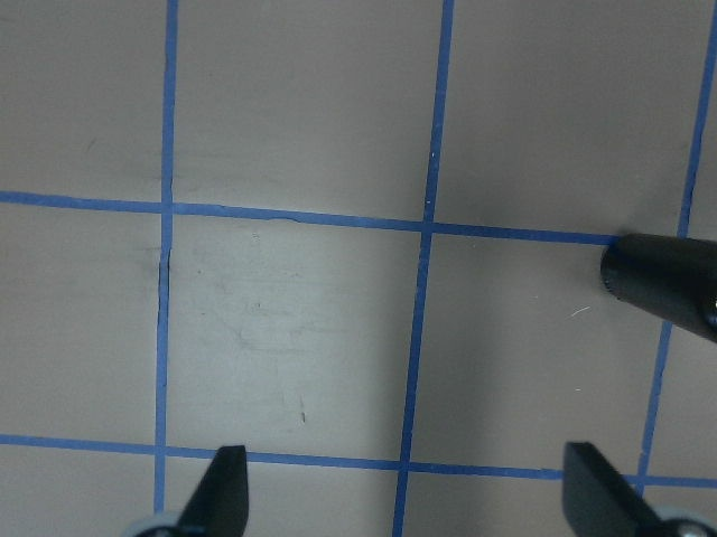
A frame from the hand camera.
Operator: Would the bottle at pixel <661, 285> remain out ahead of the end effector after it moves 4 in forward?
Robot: Yep
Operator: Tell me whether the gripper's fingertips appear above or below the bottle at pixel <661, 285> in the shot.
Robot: In the shot, the gripper's fingertips are below the bottle at pixel <661, 285>.
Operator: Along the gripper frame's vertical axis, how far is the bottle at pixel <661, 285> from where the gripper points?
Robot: Jog 0.9 in up.
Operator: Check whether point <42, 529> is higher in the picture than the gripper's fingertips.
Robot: Nope.
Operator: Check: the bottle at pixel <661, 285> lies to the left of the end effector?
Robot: Nope
